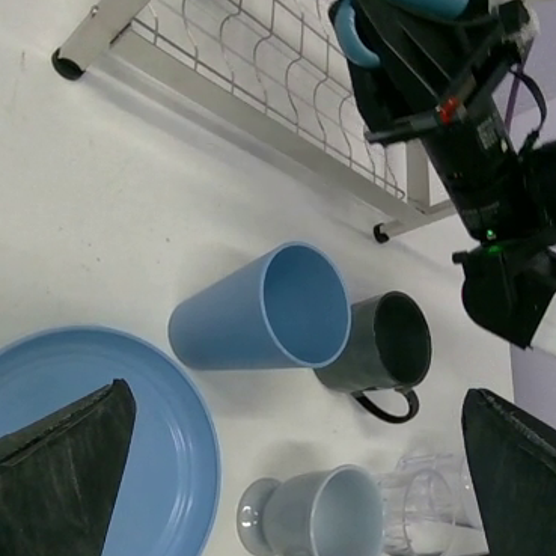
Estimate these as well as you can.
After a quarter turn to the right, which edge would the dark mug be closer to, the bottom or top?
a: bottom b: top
a

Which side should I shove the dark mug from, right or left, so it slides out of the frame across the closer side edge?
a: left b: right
a

